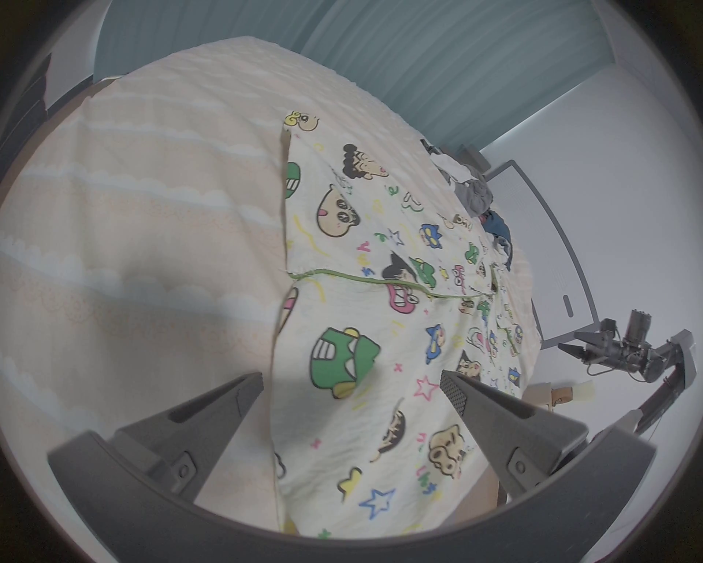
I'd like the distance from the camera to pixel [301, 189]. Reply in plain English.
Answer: Pixel [301, 189] is at a depth of 0.147 m.
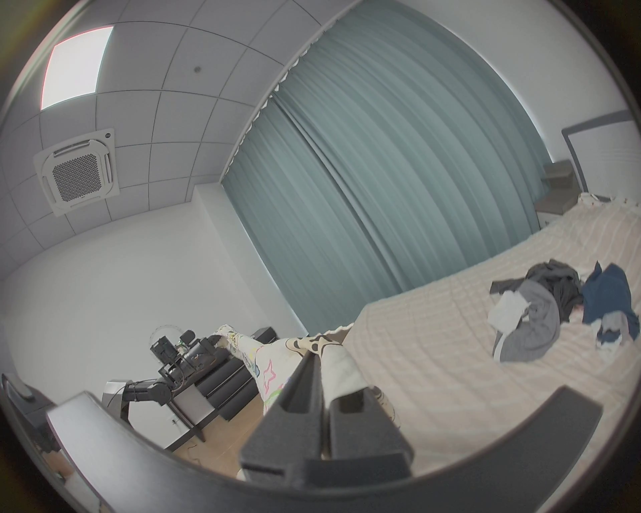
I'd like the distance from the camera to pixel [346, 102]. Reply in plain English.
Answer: Pixel [346, 102] is at a depth of 1.199 m.
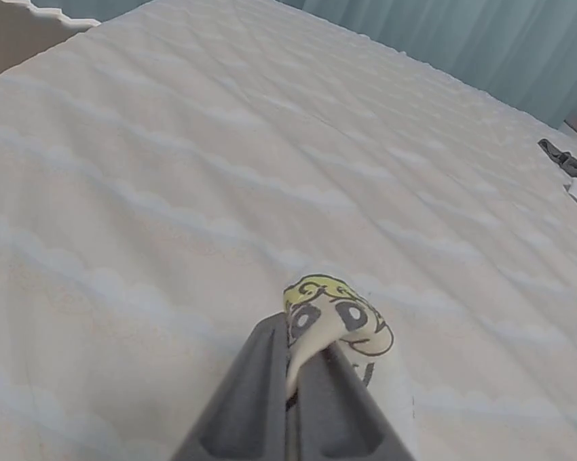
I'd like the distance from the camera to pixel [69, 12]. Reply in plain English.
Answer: Pixel [69, 12] is at a depth of 1.205 m.
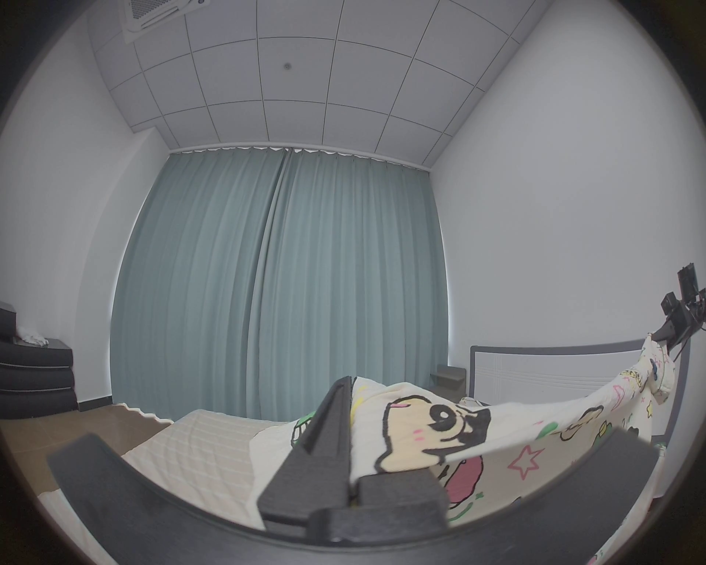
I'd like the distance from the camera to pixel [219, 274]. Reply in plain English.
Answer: Pixel [219, 274] is at a depth of 1.363 m.
